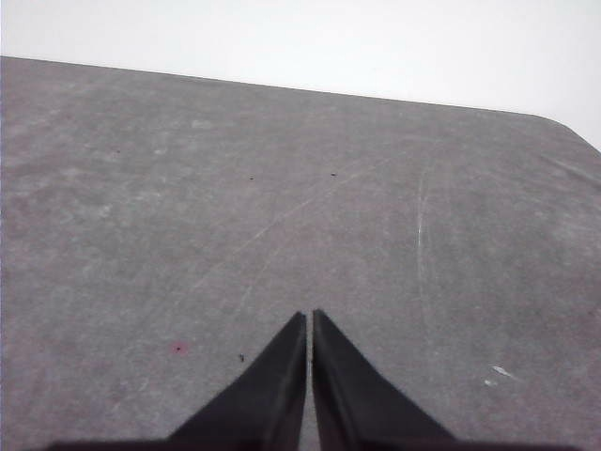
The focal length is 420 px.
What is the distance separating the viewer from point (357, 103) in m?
0.666

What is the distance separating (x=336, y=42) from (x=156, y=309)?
532 millimetres

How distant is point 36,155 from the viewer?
421 mm

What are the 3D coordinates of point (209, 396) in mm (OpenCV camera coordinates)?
(-52, 91, 227)

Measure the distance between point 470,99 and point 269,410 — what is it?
0.720 metres

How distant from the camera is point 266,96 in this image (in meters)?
0.650

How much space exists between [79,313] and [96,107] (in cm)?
36.4

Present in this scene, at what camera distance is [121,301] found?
0.903 feet

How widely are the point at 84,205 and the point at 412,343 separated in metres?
0.285

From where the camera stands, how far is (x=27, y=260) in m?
0.296

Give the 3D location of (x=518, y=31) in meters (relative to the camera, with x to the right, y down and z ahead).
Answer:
(0.316, -0.290, 0.641)

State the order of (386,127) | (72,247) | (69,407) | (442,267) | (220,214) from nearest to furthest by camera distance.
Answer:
(69,407) < (72,247) < (442,267) < (220,214) < (386,127)

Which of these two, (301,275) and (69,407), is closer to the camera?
(69,407)

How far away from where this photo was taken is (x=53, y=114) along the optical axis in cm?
50.8

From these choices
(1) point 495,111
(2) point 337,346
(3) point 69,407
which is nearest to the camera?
(2) point 337,346

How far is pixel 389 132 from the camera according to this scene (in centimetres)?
57.7

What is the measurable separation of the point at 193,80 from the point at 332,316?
1.726ft

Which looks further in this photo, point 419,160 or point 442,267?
point 419,160

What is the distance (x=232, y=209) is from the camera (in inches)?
14.88

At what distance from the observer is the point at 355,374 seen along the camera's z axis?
0.285 feet

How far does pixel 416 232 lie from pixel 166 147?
283mm

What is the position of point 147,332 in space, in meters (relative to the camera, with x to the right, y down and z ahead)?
(-0.097, 0.065, 0.257)

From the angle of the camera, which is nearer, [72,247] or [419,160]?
[72,247]
